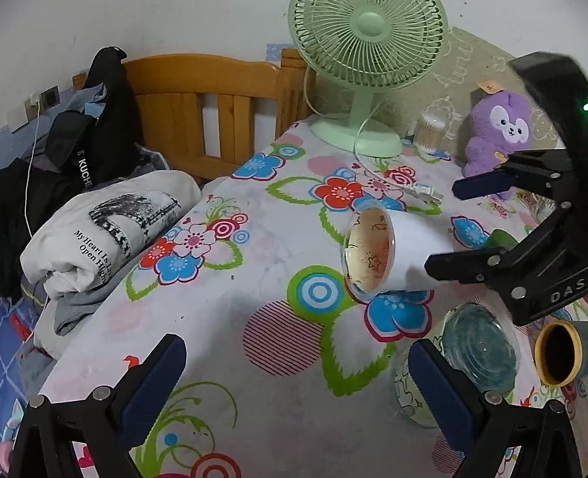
Compute the norm of the vector from the table at (214, 313) to the point at (213, 279). A rough figure will do. Say it as you would aloud. Answer none if you can't see it.
Thirty-four millimetres
Can you tell me whether the point at (326, 149) or the white cup at (393, 256) is closer to the camera? Answer none if you can't see it.
The white cup at (393, 256)
In the actual world, the point at (318, 95) is how far from the point at (414, 122)? A rough figure will do. Say it as you would aloud.
Two hundred fifteen millimetres
Where in the image can you see the green fan? Answer none if you can't see it.
(367, 42)
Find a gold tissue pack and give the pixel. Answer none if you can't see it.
none
